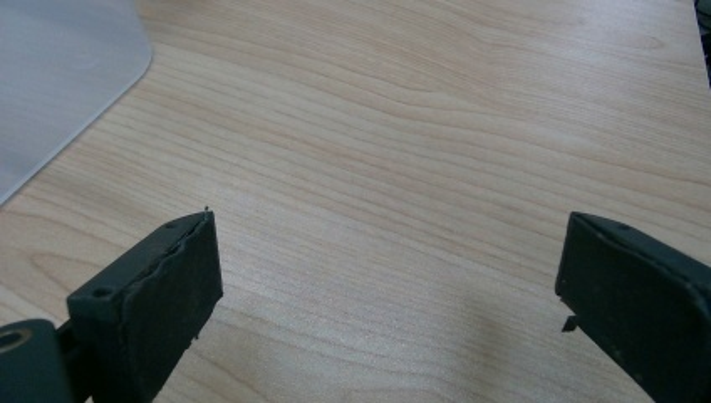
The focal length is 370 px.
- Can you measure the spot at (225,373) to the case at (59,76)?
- ~14.4cm
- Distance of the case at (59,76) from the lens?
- The case at (59,76) sits about 15.4cm away.
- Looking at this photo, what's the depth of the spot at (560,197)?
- I'd say 14.5cm.
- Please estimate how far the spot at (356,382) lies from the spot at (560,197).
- It comes to 10.6cm.
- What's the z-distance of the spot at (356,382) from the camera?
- 10.5cm from the camera.
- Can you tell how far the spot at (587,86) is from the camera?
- It's roughly 18.0cm from the lens.
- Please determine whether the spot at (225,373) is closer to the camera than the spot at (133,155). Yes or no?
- Yes
